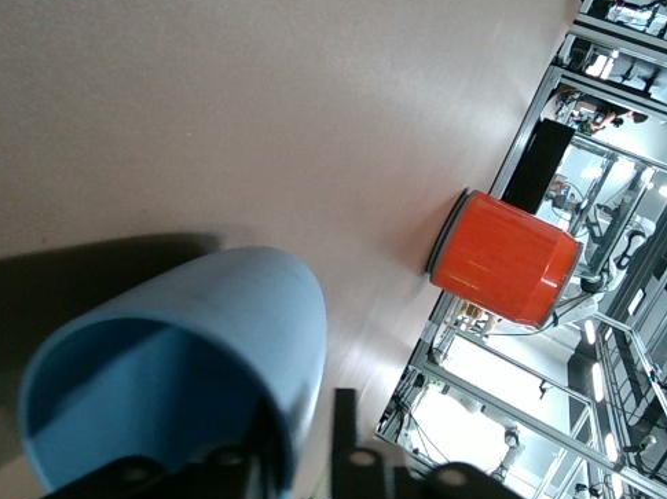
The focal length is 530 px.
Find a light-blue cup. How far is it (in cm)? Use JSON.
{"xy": [161, 375], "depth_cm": 19.1}
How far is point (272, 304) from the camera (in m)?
0.167
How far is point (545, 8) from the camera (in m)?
0.782
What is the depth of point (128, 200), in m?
0.166
